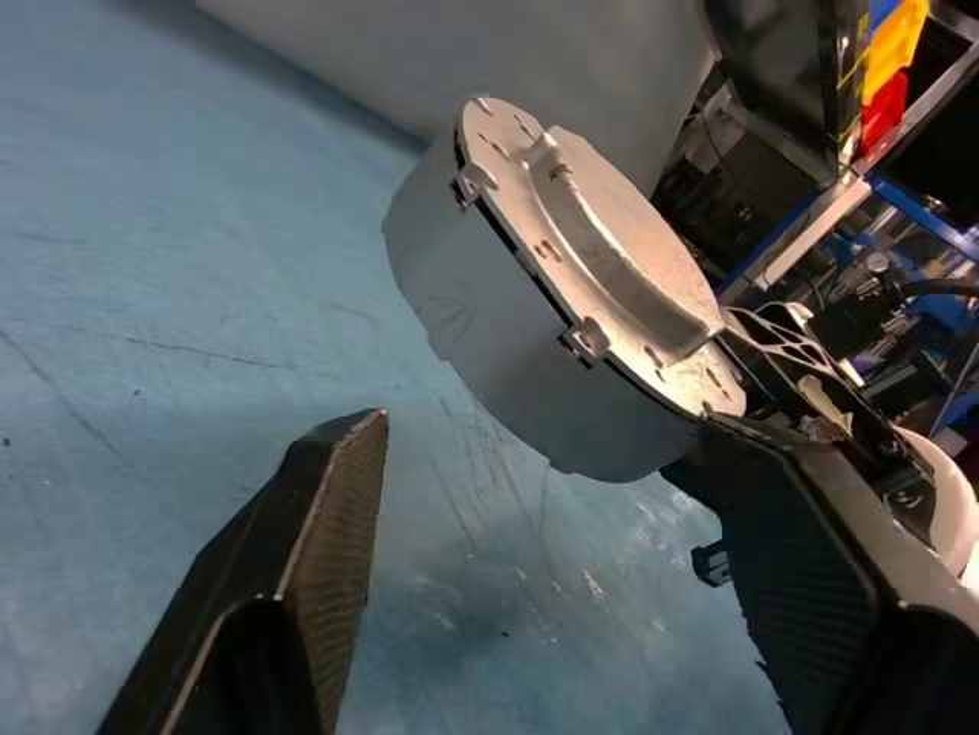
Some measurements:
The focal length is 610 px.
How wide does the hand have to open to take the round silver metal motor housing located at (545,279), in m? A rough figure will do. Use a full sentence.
To grasp the round silver metal motor housing located at (545,279), the gripper must open about 0.07 m.

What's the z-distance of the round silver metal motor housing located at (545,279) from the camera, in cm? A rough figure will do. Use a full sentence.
From the lens, the round silver metal motor housing located at (545,279) is about 9 cm away.

